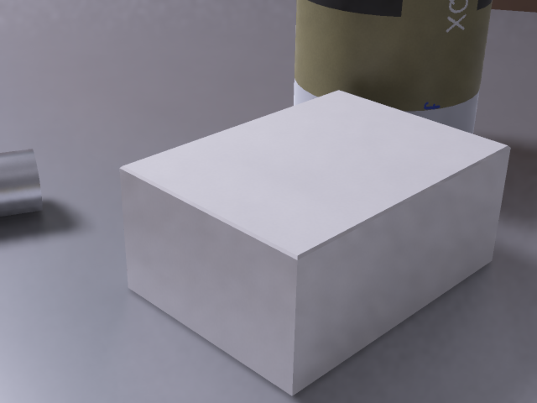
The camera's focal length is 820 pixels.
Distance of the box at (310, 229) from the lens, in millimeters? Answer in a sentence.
It's 241 mm away.
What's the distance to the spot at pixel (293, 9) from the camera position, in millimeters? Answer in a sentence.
I'd estimate 668 mm.
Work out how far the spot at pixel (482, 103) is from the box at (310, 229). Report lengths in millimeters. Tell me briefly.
Around 273 mm, point to point.
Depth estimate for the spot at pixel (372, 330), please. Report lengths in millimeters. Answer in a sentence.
I'd say 272 mm.
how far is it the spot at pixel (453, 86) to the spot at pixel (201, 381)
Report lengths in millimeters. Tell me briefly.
Around 179 mm.
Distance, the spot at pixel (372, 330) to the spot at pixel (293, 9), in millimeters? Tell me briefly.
About 443 mm.
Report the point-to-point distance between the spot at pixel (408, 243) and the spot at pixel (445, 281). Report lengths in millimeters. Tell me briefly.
About 38 mm.
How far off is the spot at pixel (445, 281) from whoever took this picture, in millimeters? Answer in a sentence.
I'd estimate 298 mm.
